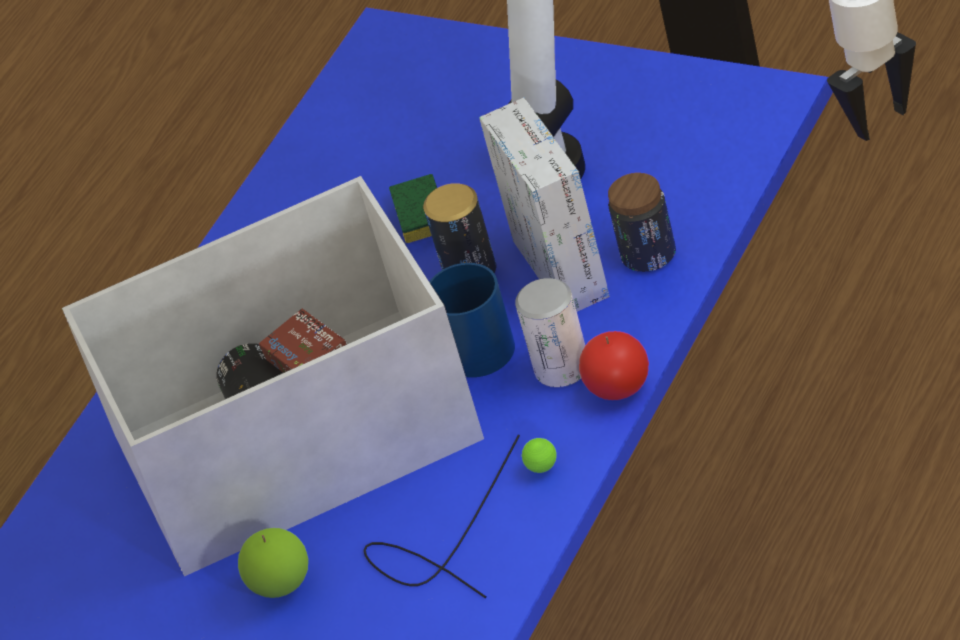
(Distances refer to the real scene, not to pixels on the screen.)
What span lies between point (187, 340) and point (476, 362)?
34.3cm

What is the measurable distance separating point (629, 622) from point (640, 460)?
1.045 ft

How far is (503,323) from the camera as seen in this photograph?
3.797m

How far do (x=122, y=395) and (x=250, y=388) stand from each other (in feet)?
1.038

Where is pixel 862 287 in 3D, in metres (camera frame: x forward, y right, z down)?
(5.088, 0.602, -0.051)

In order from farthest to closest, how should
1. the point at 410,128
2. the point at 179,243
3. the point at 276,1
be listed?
the point at 276,1, the point at 179,243, the point at 410,128

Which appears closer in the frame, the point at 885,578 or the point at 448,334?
the point at 448,334

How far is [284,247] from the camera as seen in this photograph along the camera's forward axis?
3792 mm

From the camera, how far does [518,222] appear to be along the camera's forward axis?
3.885m

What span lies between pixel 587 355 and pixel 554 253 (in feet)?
0.483

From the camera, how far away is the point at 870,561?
4689mm

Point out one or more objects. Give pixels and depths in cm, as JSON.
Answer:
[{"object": "box", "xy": [299, 342], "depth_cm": 375.3}, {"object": "sponge", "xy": [413, 206], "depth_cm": 402.3}]

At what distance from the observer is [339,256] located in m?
3.834

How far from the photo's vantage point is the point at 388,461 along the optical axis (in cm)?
370.8

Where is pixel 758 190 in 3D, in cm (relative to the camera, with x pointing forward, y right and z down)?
(394.9, 34.0, -15.8)

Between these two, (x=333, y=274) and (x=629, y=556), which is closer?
(x=333, y=274)

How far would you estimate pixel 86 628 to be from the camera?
3.665 m

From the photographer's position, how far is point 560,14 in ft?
18.790
